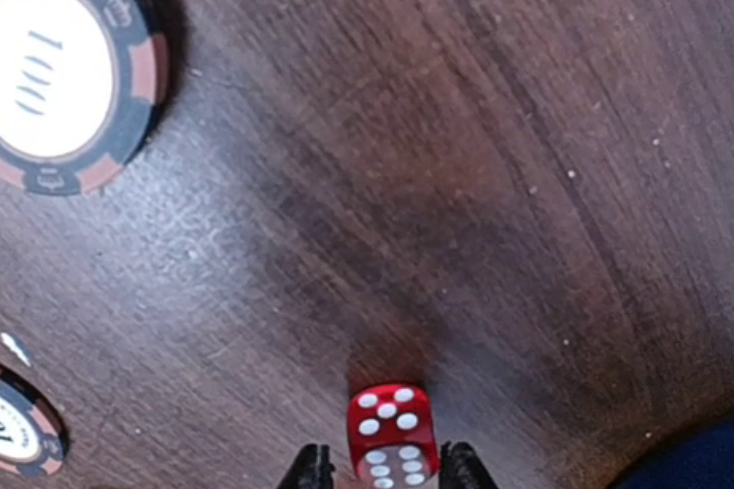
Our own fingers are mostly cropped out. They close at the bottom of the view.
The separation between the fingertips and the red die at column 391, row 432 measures 0.3 inches.
